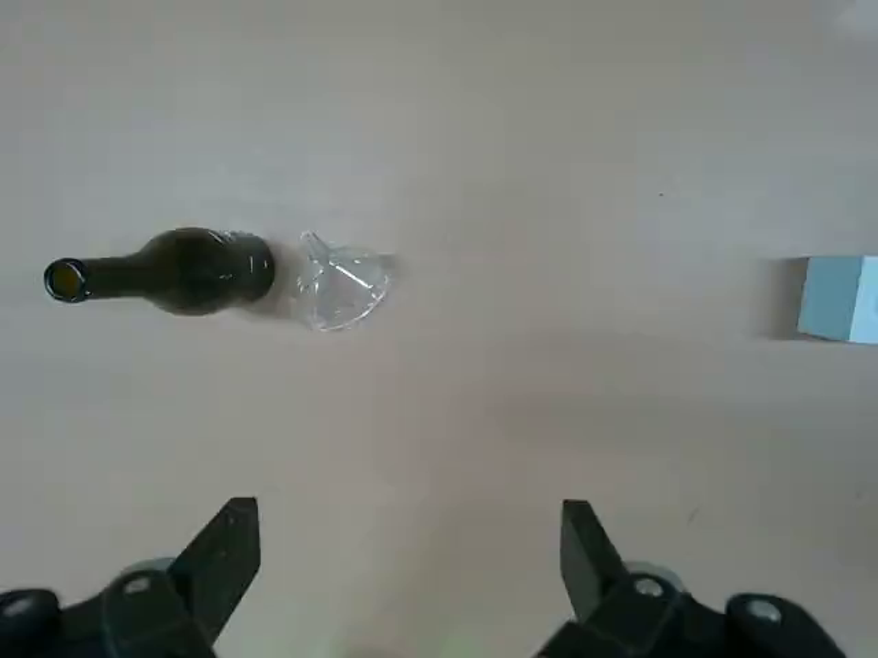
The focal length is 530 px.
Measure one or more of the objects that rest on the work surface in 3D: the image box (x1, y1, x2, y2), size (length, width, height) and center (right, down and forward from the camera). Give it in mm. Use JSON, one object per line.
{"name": "dark green glass bottle", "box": [44, 228, 276, 315], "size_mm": [73, 73, 277], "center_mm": [-218, -55, 493]}

